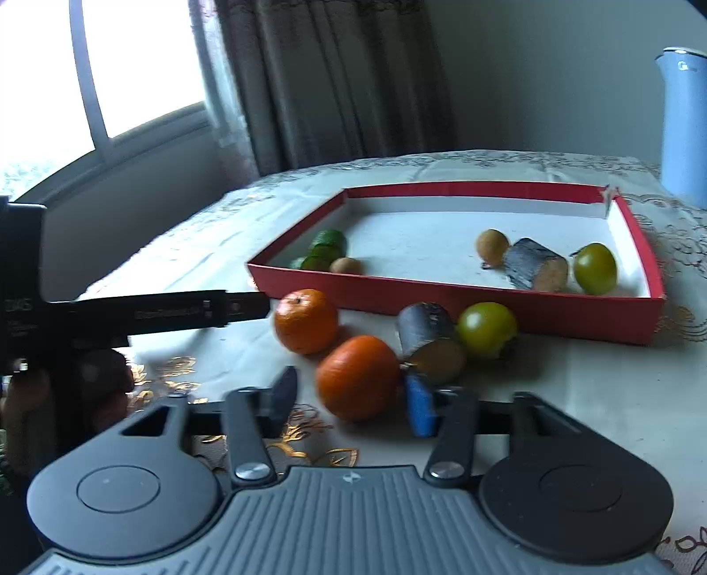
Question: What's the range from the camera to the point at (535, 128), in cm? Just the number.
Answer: 95.0

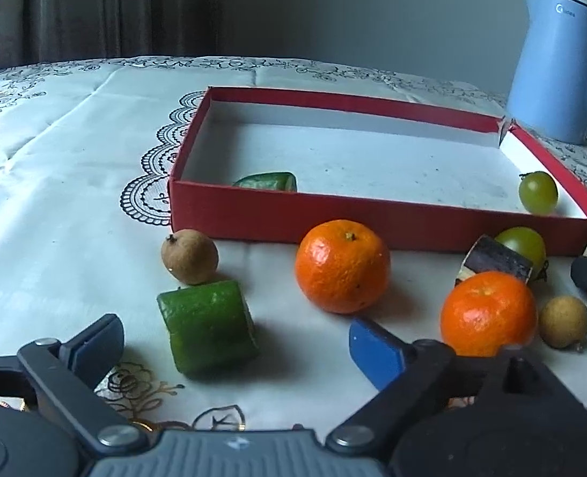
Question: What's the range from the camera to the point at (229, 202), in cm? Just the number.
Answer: 20.1

